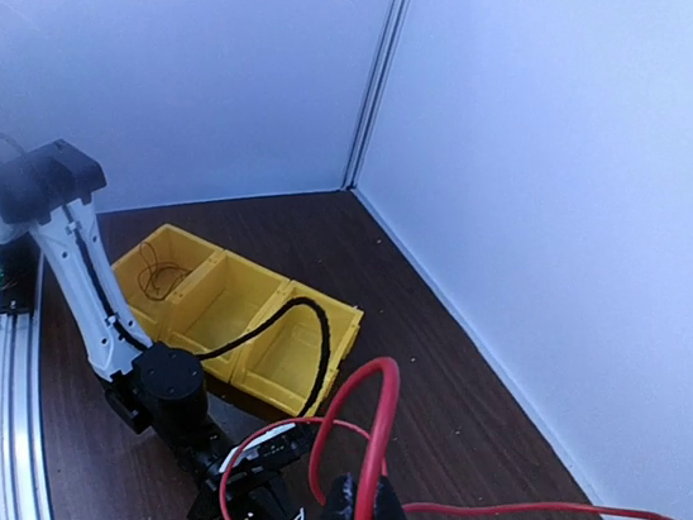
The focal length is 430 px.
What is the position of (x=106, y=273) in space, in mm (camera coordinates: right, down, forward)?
(-229, 13, 366)

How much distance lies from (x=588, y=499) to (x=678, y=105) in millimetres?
588

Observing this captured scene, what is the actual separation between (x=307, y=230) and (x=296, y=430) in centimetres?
59.8

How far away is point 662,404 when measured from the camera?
1.501ft

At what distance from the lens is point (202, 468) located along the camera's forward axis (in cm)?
34.9

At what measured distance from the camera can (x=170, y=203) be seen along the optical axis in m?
0.907

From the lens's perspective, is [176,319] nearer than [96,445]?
No

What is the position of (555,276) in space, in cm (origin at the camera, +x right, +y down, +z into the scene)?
(32.5, 2.5, 61.3)

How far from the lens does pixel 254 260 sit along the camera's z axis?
2.562ft

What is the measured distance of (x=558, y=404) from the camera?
2.037 feet

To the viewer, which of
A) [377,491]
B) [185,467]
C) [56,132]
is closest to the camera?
[377,491]

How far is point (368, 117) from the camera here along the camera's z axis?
98.8 centimetres

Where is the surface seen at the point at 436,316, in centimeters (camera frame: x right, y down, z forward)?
(16.8, 10.6, 78.1)

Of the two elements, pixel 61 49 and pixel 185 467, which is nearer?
pixel 185 467

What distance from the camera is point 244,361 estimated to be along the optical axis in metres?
0.541

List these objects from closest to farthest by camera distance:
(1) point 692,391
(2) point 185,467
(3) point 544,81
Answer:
(2) point 185,467 → (1) point 692,391 → (3) point 544,81

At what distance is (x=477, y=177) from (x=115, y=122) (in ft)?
2.287

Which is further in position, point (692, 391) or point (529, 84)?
point (529, 84)

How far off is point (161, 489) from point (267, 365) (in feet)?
0.788

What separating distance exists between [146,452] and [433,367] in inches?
17.99

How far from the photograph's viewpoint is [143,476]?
43.3 cm

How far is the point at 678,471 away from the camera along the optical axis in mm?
425

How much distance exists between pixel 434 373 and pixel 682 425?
15.73 inches
